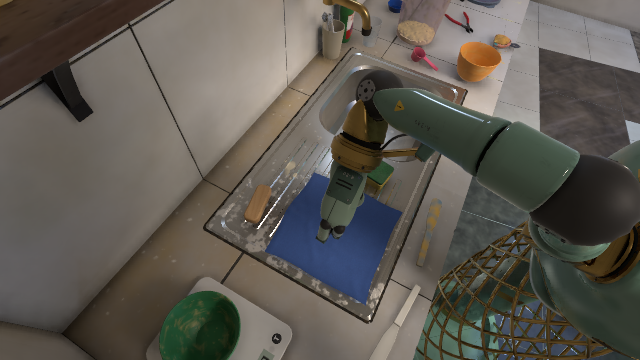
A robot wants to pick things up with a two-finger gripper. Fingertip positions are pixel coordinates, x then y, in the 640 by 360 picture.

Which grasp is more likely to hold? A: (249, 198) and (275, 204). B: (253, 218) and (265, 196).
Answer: A

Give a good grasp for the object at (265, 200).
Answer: [[246, 202], [273, 209]]

